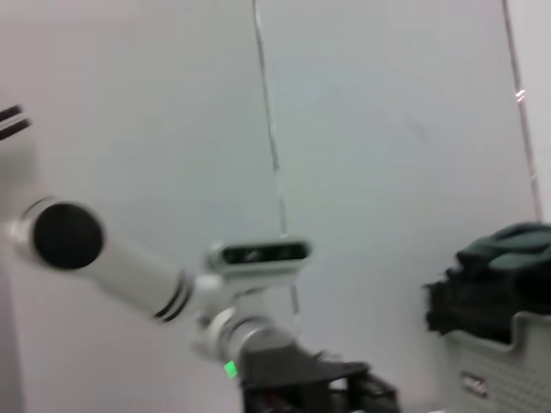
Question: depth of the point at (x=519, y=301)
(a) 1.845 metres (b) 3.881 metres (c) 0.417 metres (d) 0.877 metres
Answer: (c) 0.417 metres

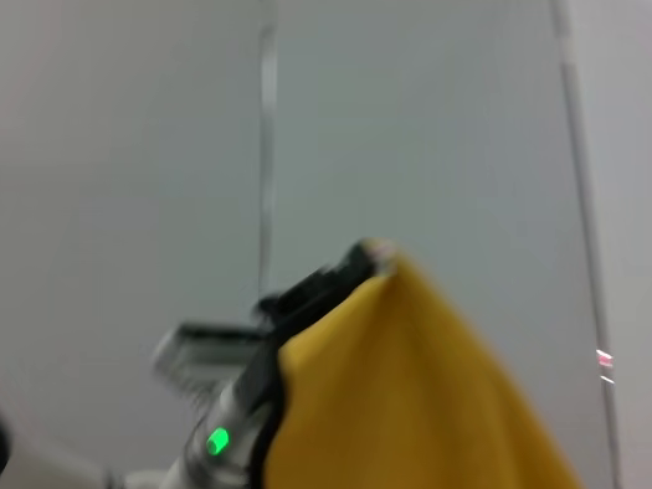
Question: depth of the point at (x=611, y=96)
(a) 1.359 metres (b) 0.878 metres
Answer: (b) 0.878 metres

